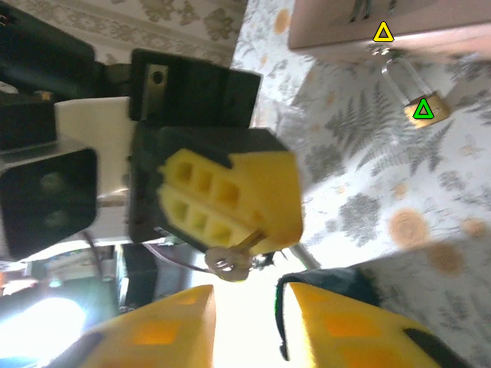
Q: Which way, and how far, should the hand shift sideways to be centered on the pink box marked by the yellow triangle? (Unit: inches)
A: 4.2 right
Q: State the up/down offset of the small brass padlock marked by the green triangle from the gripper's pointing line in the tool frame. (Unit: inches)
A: 0.8 up
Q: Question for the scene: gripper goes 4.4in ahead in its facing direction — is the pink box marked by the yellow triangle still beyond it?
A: yes
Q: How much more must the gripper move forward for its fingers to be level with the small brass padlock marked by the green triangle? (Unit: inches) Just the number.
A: 7.9
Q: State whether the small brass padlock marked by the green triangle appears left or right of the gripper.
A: right
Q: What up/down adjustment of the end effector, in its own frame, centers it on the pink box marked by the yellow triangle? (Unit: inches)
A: 3.2 up
